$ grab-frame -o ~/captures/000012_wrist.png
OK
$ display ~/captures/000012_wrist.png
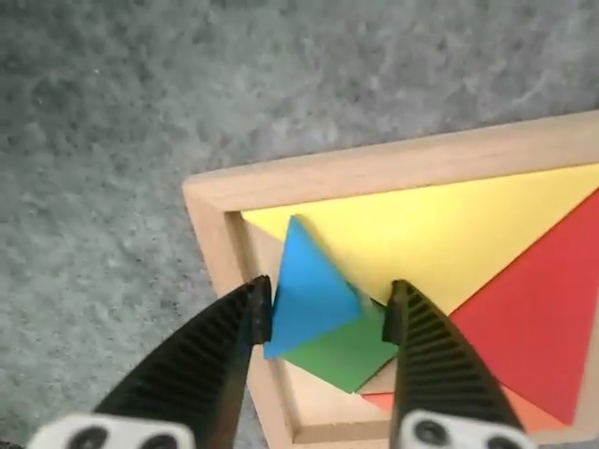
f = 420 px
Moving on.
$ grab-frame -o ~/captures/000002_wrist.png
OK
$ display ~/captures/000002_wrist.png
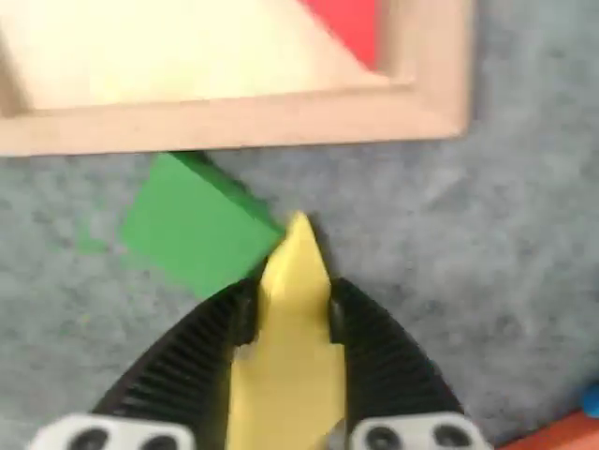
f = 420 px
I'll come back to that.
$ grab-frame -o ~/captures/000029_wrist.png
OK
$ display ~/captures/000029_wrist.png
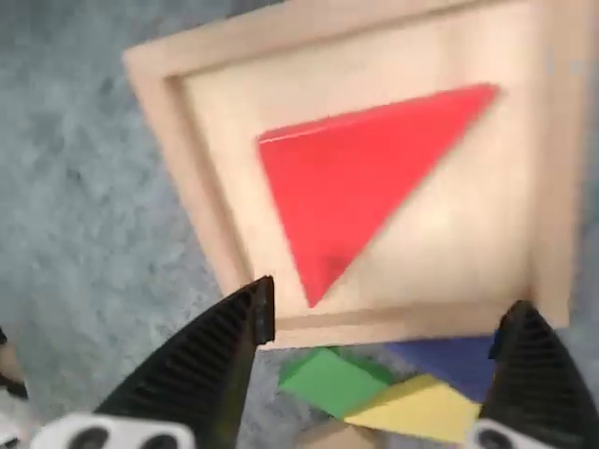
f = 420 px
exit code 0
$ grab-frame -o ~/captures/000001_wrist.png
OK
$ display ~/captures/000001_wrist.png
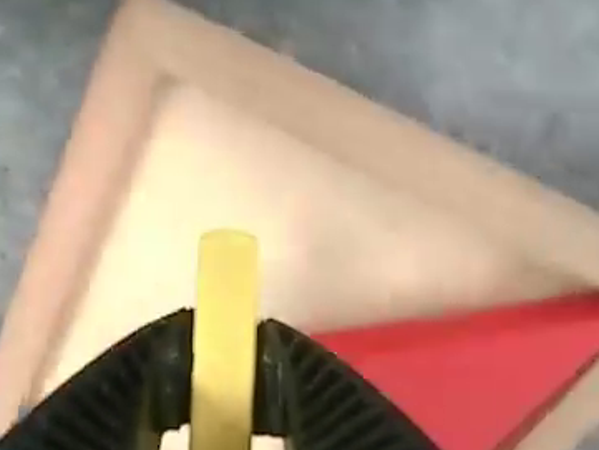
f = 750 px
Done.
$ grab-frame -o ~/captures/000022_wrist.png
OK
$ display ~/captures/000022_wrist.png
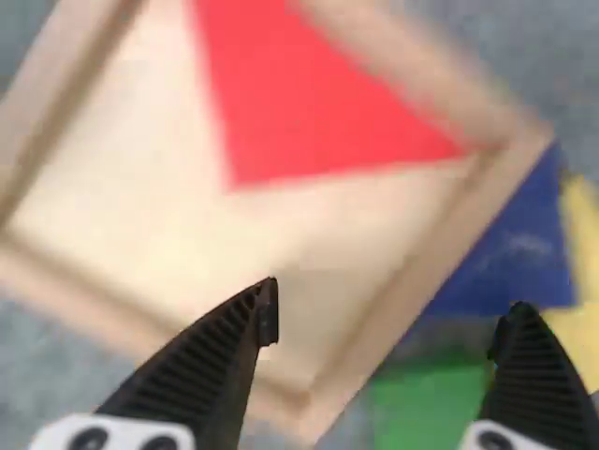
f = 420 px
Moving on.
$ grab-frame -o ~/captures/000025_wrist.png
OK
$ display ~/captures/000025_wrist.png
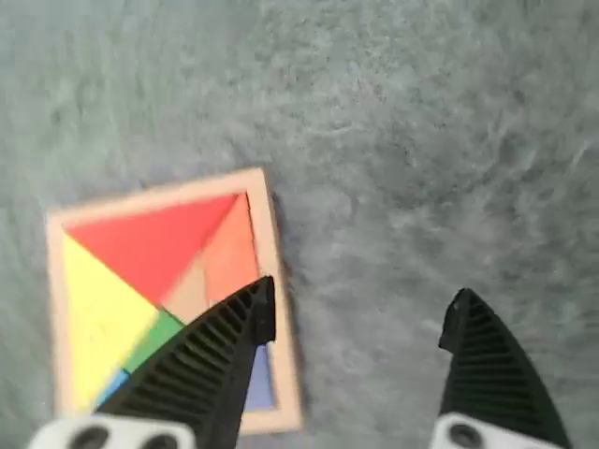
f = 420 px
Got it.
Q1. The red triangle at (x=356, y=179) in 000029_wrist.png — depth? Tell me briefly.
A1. 5.2 in from the camera.

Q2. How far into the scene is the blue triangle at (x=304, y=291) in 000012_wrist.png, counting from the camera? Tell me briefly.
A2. About 4.7 in from the camera.

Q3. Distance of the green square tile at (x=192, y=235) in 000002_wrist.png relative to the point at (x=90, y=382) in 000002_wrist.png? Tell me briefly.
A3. approx 3.8 in

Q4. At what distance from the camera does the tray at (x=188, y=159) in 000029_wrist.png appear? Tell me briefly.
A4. Depth: 5.7 in.

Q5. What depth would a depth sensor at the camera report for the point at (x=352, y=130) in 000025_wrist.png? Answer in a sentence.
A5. The depth is 7.9 in.

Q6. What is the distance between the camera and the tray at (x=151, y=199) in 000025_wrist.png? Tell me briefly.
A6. 8.4 in.

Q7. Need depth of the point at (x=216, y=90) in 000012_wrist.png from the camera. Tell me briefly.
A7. Roughly 4.3 in from the viewpoint.

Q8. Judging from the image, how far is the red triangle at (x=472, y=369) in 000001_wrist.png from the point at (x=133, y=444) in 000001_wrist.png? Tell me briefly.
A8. About 3.4 in apart.

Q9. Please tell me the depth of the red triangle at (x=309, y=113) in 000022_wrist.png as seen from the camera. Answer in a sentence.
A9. I'd say 4.7 in.

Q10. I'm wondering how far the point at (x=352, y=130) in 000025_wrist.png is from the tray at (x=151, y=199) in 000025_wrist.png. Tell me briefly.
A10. Around 4.2 in.

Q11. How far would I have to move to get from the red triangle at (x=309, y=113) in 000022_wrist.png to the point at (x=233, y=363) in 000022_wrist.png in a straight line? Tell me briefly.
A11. Approximately 2.8 in.

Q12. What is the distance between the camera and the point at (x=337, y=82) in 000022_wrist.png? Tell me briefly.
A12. Estimated at 4.7 in.

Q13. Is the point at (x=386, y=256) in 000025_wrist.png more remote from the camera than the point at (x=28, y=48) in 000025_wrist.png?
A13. No

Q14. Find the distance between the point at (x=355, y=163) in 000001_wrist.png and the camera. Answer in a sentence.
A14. It's about 5.8 in away.

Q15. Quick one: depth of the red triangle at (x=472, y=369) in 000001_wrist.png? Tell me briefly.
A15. Looks like 6.3 in.

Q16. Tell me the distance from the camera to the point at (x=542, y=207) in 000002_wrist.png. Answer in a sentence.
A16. That's 4.1 in.

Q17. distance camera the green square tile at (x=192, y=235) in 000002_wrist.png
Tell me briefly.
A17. About 4.7 in from the camera.

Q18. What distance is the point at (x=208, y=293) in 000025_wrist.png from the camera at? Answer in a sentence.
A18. The point at (x=208, y=293) in 000025_wrist.png sits about 8.0 in away.

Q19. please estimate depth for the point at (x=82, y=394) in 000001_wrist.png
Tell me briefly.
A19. 4.0 in.

